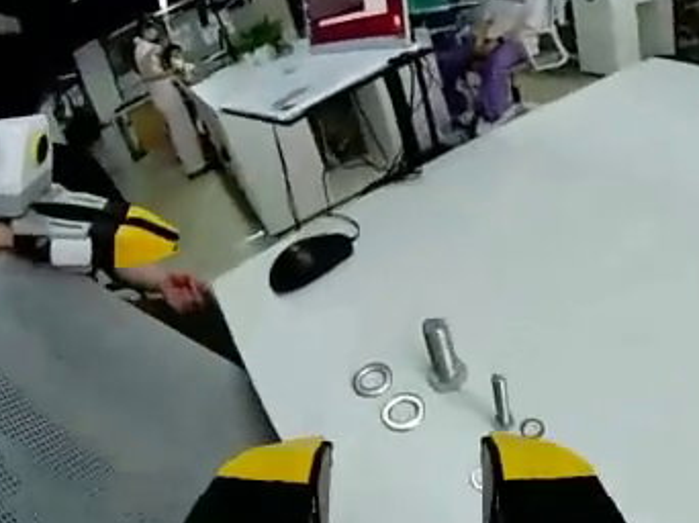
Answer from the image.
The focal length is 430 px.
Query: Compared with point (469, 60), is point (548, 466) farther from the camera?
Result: nope
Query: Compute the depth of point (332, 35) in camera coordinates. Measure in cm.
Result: about 78.7 cm
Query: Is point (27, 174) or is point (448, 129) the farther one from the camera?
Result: point (448, 129)
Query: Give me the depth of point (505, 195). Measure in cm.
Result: about 53.3 cm
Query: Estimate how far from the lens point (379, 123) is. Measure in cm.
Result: about 259.9 cm
